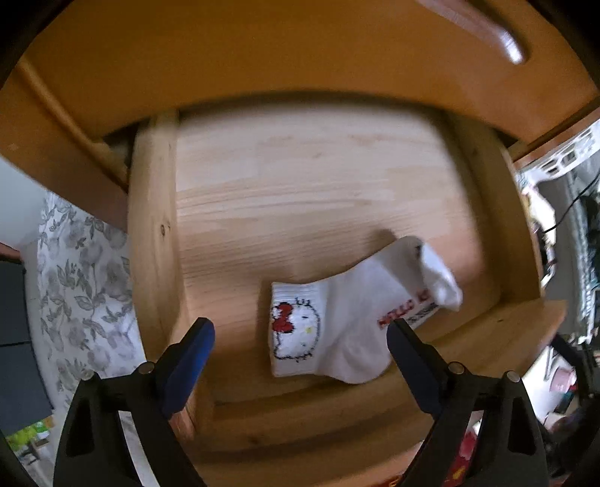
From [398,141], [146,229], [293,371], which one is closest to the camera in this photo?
[146,229]

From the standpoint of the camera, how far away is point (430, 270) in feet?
0.572

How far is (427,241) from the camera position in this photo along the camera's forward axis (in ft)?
0.706

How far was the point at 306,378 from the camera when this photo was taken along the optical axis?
0.576ft

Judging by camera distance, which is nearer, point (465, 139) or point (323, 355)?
point (323, 355)

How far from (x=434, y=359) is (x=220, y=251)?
15.8cm

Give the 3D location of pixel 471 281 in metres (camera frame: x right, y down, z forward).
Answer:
(0.208, 0.031, 0.220)

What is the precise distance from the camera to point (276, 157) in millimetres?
187

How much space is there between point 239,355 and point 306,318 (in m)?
0.063

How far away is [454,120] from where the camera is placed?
223 millimetres

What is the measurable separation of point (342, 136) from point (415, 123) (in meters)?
0.112

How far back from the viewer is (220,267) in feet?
0.562

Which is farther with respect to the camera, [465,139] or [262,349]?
[465,139]

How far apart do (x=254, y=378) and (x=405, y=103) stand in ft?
1.141

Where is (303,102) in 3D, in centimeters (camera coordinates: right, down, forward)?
(0.4, -16.0, 20.0)

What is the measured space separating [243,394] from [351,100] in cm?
31.5

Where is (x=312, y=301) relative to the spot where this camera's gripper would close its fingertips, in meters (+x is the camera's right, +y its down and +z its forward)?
(0.010, 0.001, 0.045)

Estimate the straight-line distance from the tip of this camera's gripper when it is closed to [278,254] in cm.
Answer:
6.2

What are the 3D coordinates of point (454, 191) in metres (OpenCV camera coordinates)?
(0.183, -0.077, 0.219)

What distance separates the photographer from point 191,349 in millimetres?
85

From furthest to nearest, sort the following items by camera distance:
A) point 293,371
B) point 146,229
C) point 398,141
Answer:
point 398,141 > point 293,371 > point 146,229

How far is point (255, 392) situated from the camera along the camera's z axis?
16.6 cm

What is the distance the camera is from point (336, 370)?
0.170m

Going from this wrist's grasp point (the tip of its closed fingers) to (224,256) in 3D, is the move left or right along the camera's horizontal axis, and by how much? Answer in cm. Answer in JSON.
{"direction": "left", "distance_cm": 5.8}

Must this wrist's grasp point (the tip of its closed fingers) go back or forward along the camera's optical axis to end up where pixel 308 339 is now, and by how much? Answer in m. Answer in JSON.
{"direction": "forward", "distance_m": 0.040}

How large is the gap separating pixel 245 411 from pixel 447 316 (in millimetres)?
222

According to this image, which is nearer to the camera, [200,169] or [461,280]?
[200,169]
